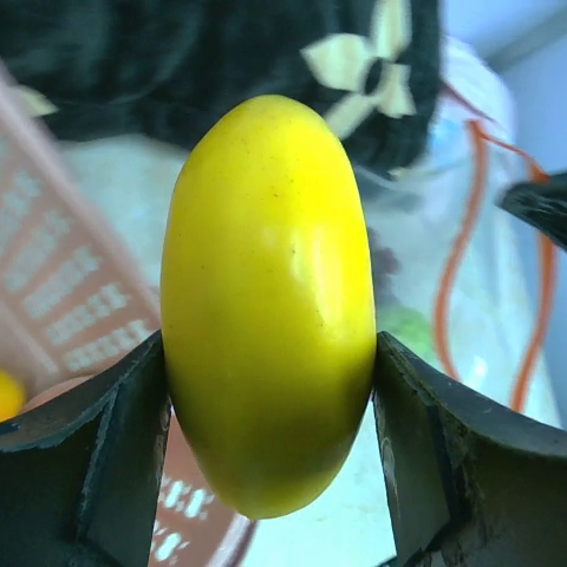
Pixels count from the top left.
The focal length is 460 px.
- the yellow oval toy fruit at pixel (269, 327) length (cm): 12
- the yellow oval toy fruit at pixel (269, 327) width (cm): 6
